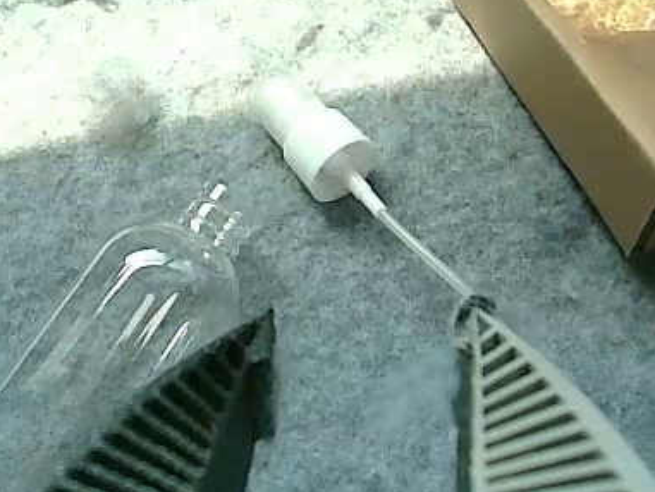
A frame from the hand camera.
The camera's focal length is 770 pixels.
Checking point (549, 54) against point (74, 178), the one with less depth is point (549, 54).
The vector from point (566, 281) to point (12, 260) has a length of one hundred sixty-three millimetres.
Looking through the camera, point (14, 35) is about two hundred seventy-four millimetres away.
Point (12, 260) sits two hundred thirty-six millimetres from the camera.
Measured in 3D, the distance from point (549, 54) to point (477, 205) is forty-six millimetres.
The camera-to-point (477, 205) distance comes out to two hundred twenty-five millimetres.
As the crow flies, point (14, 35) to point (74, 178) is sixty-nine millimetres.
